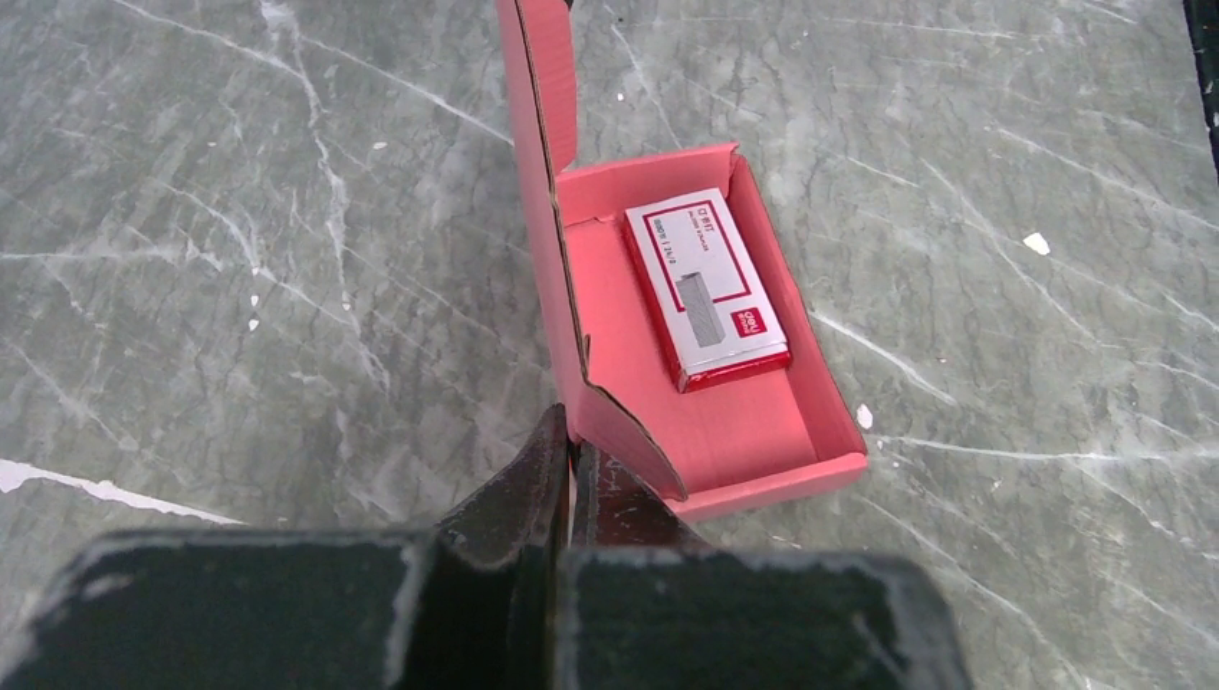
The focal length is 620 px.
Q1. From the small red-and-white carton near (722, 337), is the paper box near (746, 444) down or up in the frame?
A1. down

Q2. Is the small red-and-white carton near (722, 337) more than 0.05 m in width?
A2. no

